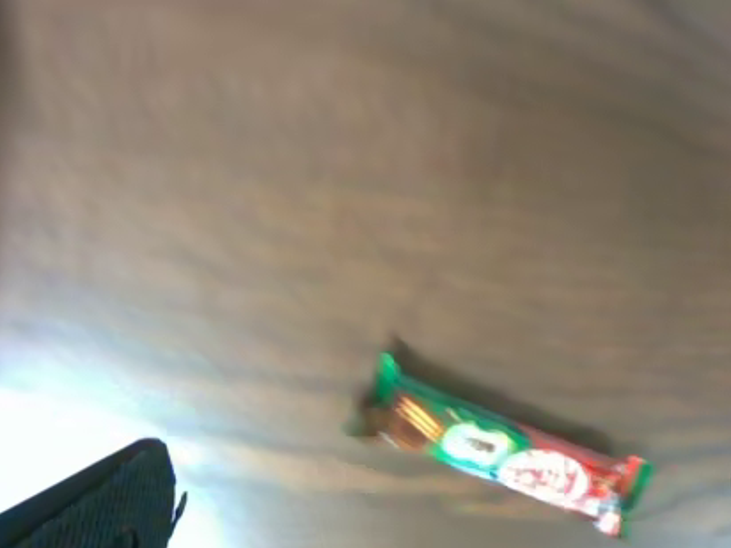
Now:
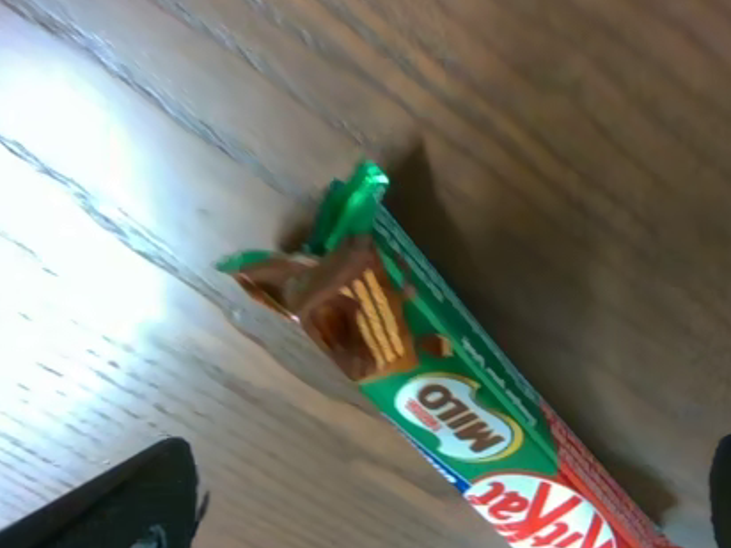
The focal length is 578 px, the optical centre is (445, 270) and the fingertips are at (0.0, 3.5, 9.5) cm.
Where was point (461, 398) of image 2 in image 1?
[472, 435]
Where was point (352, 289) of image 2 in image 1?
[402, 410]
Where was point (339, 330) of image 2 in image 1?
[407, 431]
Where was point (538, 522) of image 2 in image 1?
[538, 475]
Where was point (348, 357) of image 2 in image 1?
[416, 444]
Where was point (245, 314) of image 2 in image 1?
[357, 455]
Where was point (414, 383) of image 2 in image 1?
[448, 437]
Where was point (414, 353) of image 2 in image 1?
[442, 424]
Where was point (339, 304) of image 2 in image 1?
[401, 419]
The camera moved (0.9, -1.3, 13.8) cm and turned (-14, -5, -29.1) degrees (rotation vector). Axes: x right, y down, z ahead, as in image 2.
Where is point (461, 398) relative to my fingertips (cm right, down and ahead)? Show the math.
Match in image 1: (472, 435)
Lens distortion: small
Without the rotation = (472, 435) rotated by (14, 5, 29.1) degrees = (472, 300)
Disparity in y = 300 - 398 = -98 px
Pixels from centre = 300 - 270 = 30 px
Depth = (focal length * move down - pixels from centre * move ahead) / disparity = (578 * (-1.3) - 30 * 13.8) / (-98) = (-751.4 - 414) / (-98) = -1165.4 / (-98) = 11.9 cm
Right of the camera = (x - centre x) * depth / focal length = (461 - 445) * 11.9 / 578 = 0.3 cm
Down from the camera = (y - centre y) * depth / focal length = (398 - 270) * 11.9 / 578 = 2.6 cm
Offset = (right, down, depth) - fingertips = (0.3, 2.6, 11.9) - (0.0, 3.5, 9.5) = (0.3, -0.9, 2.4) cm
Is that point where the fingertips would close? no
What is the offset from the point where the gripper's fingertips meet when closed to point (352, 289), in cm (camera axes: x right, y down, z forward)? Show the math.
Match in image 1: (402, 410)
Lens distortion: small
Without the rotation = (402, 410) rotated by (14, 5, 29.1) degrees = (425, 247)
Disparity in x = 425 - 352 = 73 px
Pixels from centre = 425 - 445 = -20 px
Depth = (focal length * move right - pixels from centre * move ahead) / disparity = (578 * 0.9 - (-20) * 13.8) / 73 = (520.2 - (-276)) / 73 = 796.2 / 73 = 10.9 cm
Right of the camera = (x - centre x) * depth / focal length = (352 - 445) * 10.9 / 578 = -1.8 cm
Down from the camera = (y - centre y) * depth / focal length = (289 - 270) * 10.9 / 578 = 0.4 cm
Offset = (right, down, depth) - fingertips = (-1.8, 0.4, 10.9) - (0.0, 3.5, 9.5) = (-1.8, -3.1, 1.4) cm
Is that point where the fingertips would close? no
